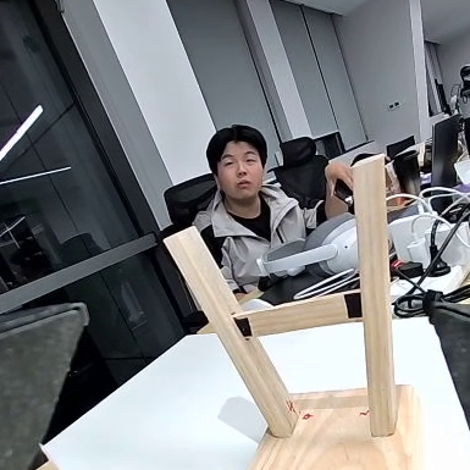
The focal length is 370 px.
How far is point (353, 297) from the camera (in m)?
0.294
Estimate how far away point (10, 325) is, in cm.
6.8
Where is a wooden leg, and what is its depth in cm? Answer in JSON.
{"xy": [369, 173], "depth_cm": 25.2}
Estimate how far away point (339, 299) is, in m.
0.299
